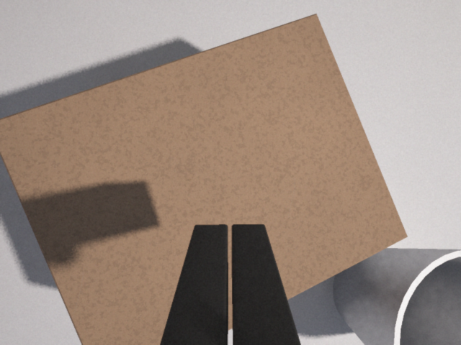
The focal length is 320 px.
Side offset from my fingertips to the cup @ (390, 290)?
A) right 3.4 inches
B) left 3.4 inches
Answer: A)
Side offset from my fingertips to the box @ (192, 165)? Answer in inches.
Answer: Left 0.6 inches
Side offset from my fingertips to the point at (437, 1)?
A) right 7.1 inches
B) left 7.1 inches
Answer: A)
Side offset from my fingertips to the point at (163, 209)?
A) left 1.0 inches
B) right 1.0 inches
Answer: A)
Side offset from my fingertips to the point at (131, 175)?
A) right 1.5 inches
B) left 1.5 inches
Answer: B)
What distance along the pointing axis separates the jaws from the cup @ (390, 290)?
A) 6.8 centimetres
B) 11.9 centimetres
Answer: A)
